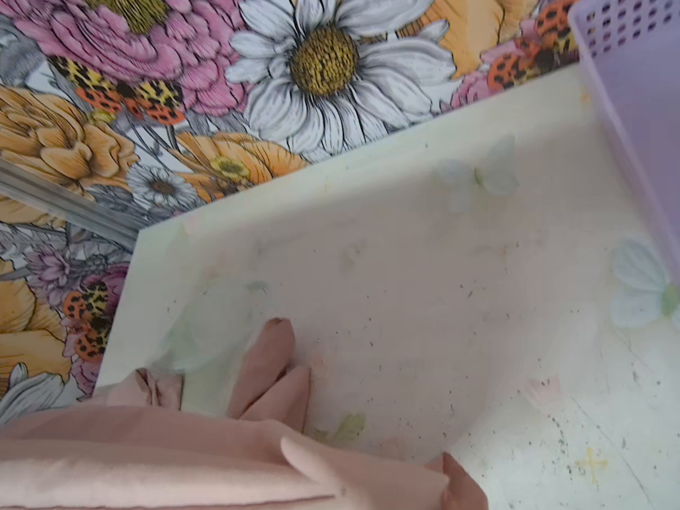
Which lies at the greater depth: point column 327, row 24 or point column 679, row 197?
Answer:
point column 327, row 24
Report the depth value at point column 623, row 435.
Answer:
11.0in
What's the z-distance of point column 519, row 143 from the camera?
Answer:
17.4in
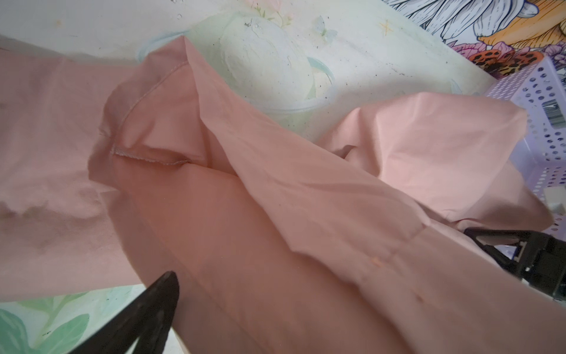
Which lies at the greater depth: point column 356, row 93 or point column 135, row 328?
Answer:
point column 356, row 93
Report the depth value at point column 46, row 214.
Answer:
6.7in
What's the z-distance of point column 69, row 258 from the camera?
Answer:
6.5in
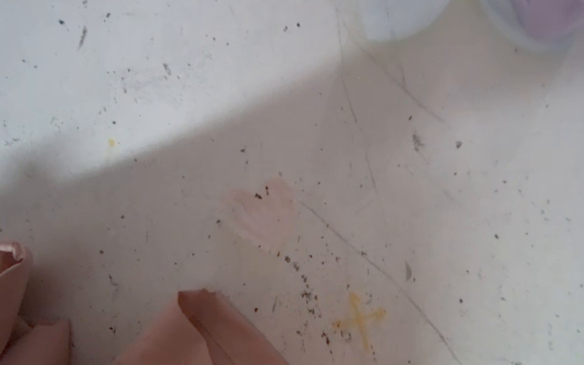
Which lies at the greater depth: point column 52, row 229 or point column 220, row 163?
Answer:
point column 52, row 229
Report the depth value at point column 565, row 210.
Answer:
6.5in
What's the z-distance of point column 192, row 67 from the camera?
Answer:
8.5in
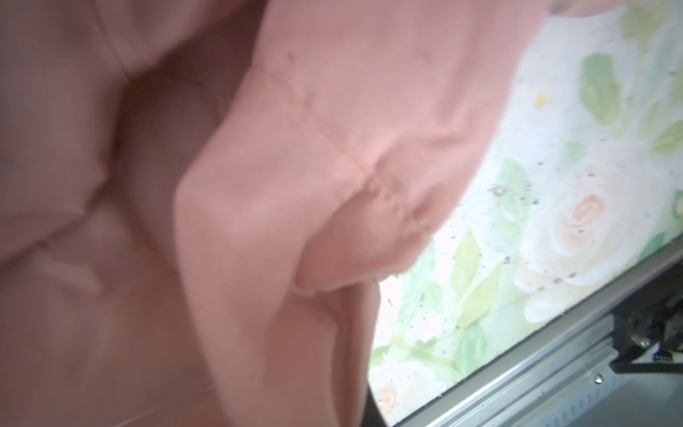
Report the depth value at point column 588, row 69.
Answer:
5.5in
What's the z-distance of point column 487, row 351 from the camera?
Answer:
7.4in
